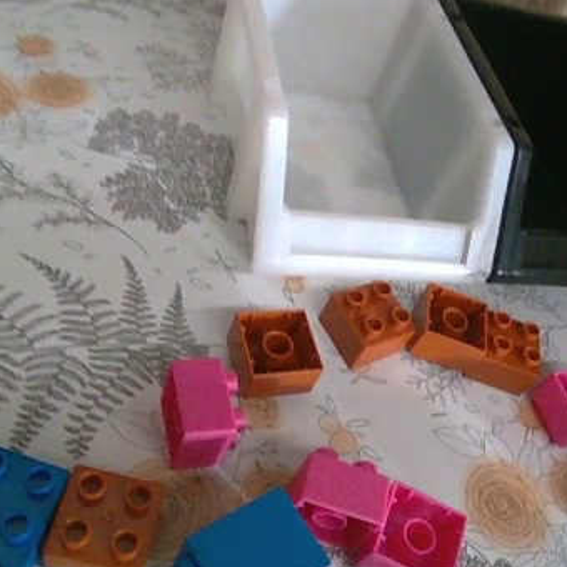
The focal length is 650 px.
Is the orange brick @ (105, 517) to the right of the blue brick @ (244, 562) or to the left of it, in the image?
left
Up or down in the image: which way must the pink brick @ (202, 421) move to reach the orange brick @ (105, 517)?
down
Moving the blue brick @ (244, 562) toward the pink brick @ (202, 421): up or down, as seen in the picture?
up
To end up at the orange brick @ (105, 517), should the pink brick @ (202, 421) be nudged left or right?
left
